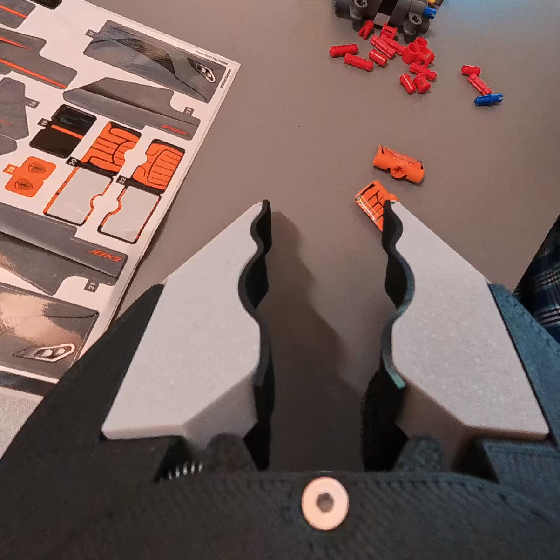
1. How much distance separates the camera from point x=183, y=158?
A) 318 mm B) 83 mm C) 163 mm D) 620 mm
C) 163 mm
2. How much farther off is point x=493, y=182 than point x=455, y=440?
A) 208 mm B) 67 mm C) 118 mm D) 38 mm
C) 118 mm
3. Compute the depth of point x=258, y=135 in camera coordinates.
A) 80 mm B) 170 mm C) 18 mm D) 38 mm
B) 170 mm
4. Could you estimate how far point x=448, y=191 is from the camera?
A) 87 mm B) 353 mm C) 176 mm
C) 176 mm
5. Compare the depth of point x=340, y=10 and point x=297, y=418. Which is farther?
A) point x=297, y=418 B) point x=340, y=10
B) point x=340, y=10
